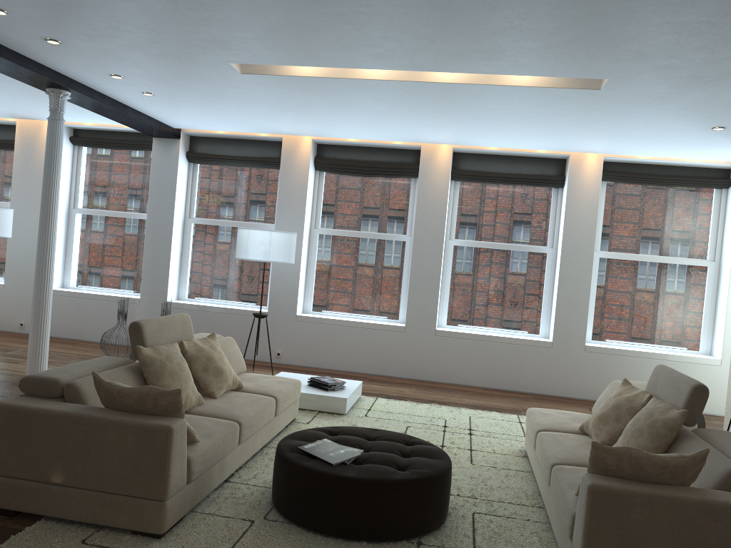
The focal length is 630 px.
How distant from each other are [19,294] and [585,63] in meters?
8.10

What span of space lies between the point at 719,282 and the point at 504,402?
3.16 m

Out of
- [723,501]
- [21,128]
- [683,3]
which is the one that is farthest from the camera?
[21,128]

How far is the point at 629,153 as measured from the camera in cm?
738

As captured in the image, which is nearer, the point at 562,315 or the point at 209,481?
the point at 209,481

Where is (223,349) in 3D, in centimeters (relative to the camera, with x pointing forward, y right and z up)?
(533, -120, -64)

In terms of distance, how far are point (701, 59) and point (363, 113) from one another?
329 cm

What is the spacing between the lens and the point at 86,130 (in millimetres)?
9129

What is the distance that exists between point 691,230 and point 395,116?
4.16m

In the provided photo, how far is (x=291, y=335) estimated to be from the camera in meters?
8.38

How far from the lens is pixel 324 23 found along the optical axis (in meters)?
4.13

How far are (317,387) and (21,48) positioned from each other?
3960 millimetres

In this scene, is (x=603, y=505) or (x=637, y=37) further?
(x=637, y=37)

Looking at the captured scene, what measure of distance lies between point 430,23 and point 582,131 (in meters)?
3.14

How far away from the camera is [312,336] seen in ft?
27.4

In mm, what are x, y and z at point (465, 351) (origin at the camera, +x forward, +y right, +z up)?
(8030, 1263, -982)

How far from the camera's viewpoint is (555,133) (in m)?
6.72

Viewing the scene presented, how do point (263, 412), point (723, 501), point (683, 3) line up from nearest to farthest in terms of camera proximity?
1. point (723, 501)
2. point (683, 3)
3. point (263, 412)

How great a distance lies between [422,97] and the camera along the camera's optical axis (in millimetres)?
5738

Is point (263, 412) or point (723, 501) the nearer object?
point (723, 501)

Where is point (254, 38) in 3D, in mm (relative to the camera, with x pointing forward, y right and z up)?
(4556, -799, 1693)

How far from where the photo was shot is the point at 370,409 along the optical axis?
6.25 m

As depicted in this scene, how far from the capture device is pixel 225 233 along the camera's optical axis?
8869mm
